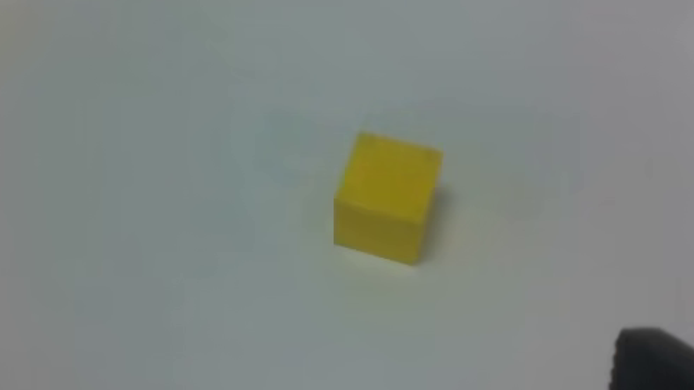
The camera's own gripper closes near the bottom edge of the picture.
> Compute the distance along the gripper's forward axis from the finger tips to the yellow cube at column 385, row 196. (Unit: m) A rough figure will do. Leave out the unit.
0.24
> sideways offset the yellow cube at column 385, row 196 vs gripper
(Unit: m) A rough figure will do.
0.06 to the right
